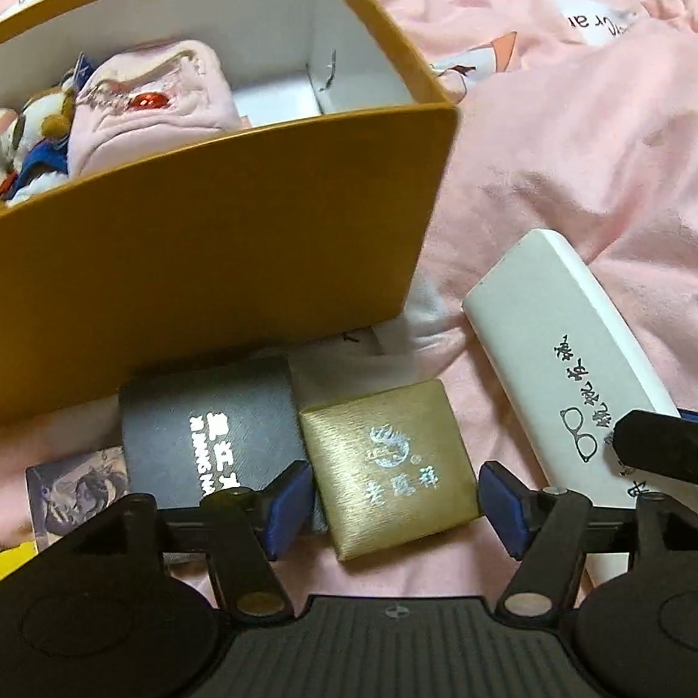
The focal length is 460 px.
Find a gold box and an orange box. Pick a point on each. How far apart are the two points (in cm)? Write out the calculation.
Gold box: at (389, 462), depth: about 15.0 cm
Orange box: at (169, 249), depth: about 11.3 cm
Offset in the image plane: about 8.9 cm
Depth offset = 15.0 - 11.3 = 3.7 cm
Straight-line distance = sqrt(offset in the image plane^2 + depth offset^2) = sqrt(8.9^2 + 3.7^2) = 9.6 cm
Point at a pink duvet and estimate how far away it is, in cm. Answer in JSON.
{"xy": [669, 170], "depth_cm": 14.2}
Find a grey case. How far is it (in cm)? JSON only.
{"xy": [206, 426], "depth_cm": 16.3}
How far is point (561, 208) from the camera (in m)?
0.17
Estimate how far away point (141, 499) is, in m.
0.09
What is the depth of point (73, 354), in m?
0.14
